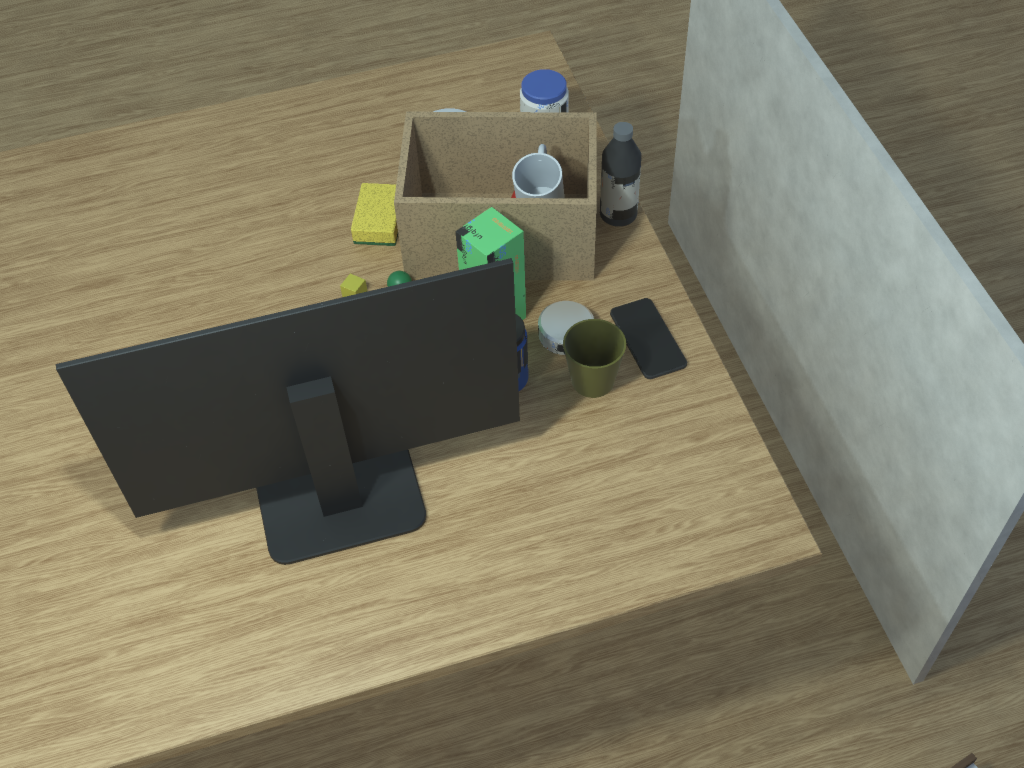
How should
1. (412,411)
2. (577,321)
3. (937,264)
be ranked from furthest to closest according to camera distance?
(577,321) → (937,264) → (412,411)

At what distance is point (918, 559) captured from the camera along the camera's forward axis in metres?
2.060

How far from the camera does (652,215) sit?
9.551 feet

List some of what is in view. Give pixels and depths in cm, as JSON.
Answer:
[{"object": "monitor", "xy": [309, 406], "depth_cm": 151.3}, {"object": "phone", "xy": [648, 338], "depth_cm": 188.5}]

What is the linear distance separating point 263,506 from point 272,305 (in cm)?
37.4

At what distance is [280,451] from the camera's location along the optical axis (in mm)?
1613

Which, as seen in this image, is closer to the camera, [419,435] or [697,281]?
[419,435]

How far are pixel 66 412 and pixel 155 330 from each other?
187 mm

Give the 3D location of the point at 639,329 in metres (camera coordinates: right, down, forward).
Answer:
(0.194, -0.083, 1.896)

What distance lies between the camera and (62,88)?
3.241m

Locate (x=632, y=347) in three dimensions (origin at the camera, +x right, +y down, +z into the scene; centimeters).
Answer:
(18.2, -5.5, 187.6)

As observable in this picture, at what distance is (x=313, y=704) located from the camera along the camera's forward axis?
5.133 feet

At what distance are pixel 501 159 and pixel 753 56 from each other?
51.4 centimetres

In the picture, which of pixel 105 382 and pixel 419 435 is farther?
pixel 419 435

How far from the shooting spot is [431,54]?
10.761 feet

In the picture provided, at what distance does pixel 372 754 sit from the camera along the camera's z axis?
7.106 ft

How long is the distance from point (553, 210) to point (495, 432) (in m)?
0.341

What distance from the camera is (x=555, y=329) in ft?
6.124
